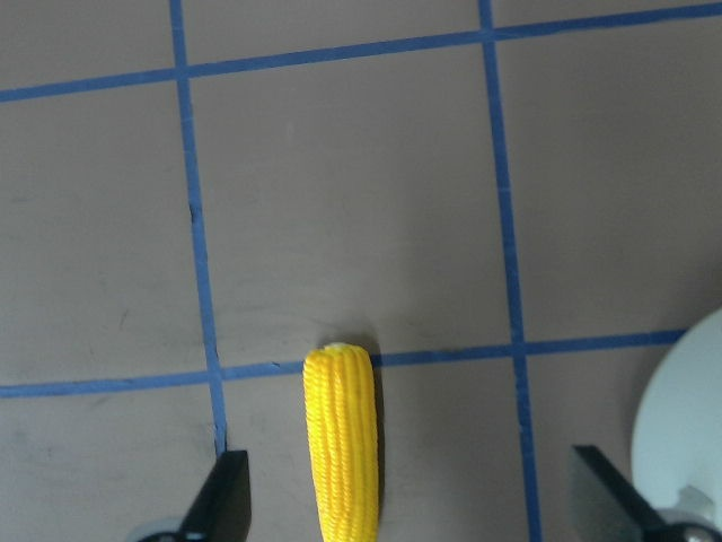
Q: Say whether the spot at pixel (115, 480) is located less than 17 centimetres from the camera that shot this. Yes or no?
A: no
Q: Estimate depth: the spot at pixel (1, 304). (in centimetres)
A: roughly 43.5 centimetres
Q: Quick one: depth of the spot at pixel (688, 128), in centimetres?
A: roughly 39.5 centimetres
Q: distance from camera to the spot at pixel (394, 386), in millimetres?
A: roughly 418 millimetres
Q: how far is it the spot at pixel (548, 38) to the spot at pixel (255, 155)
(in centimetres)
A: roughly 24.4 centimetres
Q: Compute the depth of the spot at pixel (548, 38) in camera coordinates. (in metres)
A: roughly 0.399 metres
